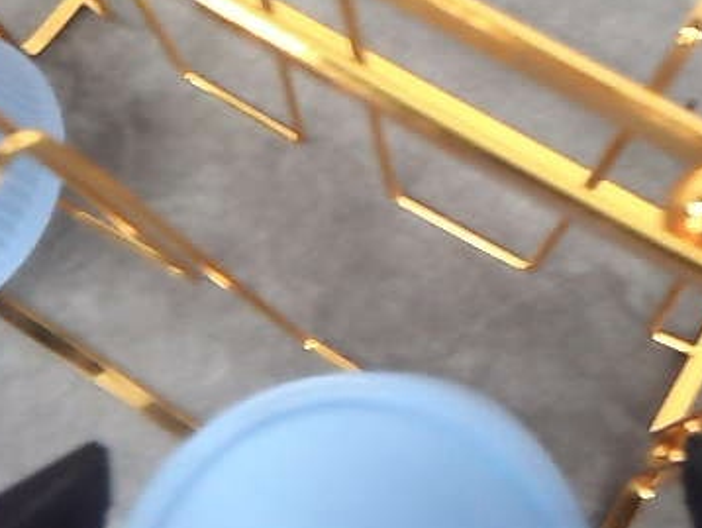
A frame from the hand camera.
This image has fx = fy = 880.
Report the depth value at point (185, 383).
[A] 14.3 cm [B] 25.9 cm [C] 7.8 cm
B
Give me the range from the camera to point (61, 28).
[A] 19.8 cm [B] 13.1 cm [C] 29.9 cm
C
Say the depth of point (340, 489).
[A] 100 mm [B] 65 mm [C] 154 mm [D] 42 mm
A
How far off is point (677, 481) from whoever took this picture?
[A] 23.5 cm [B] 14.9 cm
A
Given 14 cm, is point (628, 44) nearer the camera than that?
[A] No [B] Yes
A
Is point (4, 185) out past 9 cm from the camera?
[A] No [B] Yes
B
